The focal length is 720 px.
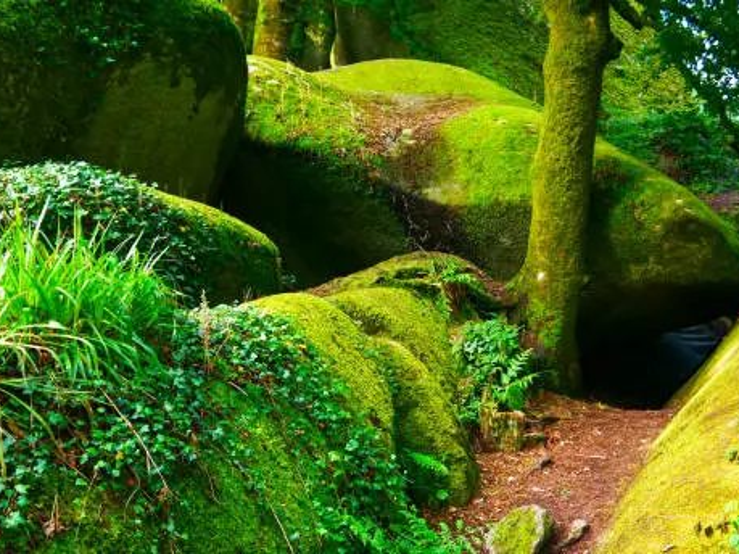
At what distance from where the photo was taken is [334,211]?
31.7 ft

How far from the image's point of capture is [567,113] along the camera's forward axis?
770 centimetres

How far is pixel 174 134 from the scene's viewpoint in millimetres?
8040

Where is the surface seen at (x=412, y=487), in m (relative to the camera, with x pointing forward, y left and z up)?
(4.83, -0.29, -1.40)

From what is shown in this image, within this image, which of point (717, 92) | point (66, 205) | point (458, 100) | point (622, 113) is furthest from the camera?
point (622, 113)

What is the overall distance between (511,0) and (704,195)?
6.69m

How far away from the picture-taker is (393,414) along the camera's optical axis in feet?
16.5

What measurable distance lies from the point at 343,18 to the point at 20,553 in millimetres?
14118

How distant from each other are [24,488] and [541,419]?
5.20m

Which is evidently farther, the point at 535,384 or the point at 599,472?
the point at 535,384

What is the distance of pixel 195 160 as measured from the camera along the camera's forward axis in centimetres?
831

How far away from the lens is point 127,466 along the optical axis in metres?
2.88

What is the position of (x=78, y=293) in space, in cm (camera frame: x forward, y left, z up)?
(312, 126, -7)

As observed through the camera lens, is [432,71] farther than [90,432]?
Yes

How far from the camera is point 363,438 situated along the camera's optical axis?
4281 millimetres

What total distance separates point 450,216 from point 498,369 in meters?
2.88

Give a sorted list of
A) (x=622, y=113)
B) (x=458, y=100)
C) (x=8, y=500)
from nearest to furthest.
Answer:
1. (x=8, y=500)
2. (x=458, y=100)
3. (x=622, y=113)

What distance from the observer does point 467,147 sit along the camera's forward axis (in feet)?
31.2

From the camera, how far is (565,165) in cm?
773

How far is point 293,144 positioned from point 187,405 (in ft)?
22.0

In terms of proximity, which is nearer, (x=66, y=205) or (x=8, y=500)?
(x=8, y=500)

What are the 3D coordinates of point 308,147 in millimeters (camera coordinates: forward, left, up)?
(9544, 808, 1712)

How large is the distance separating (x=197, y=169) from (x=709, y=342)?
29.7 ft
